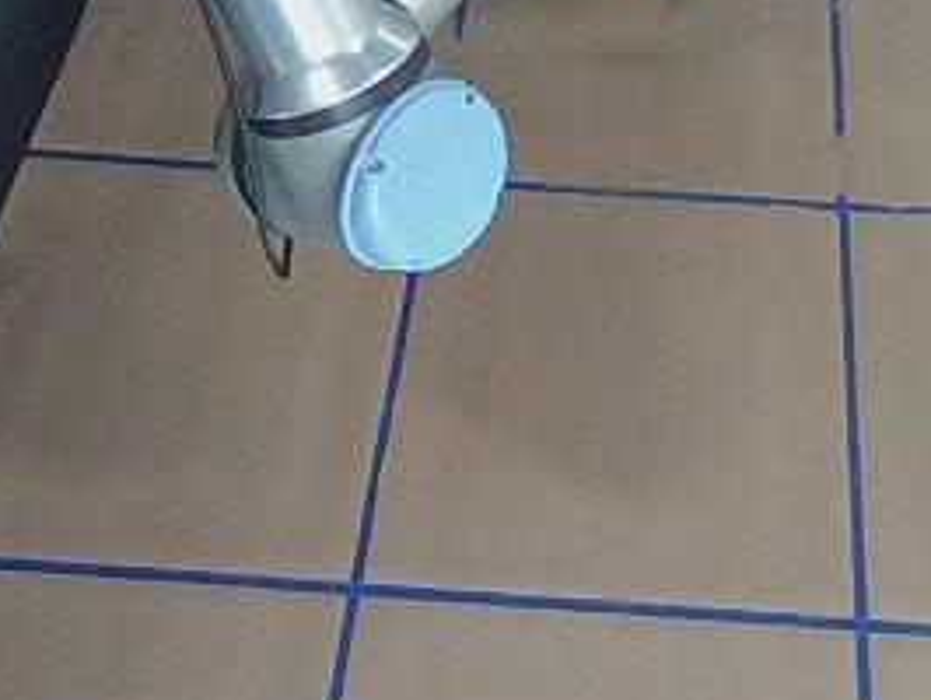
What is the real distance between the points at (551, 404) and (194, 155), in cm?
45.1
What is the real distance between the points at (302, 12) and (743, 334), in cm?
57.7
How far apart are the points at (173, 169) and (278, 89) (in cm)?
57.9
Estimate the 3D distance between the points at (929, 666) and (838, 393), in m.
0.239
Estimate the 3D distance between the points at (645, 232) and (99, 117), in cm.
56.3
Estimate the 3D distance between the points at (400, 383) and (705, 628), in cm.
33.4
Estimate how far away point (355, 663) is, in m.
0.990
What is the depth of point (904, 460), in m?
1.087
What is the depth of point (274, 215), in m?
0.815
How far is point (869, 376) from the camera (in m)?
1.134
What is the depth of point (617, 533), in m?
1.049
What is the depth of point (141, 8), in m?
1.384
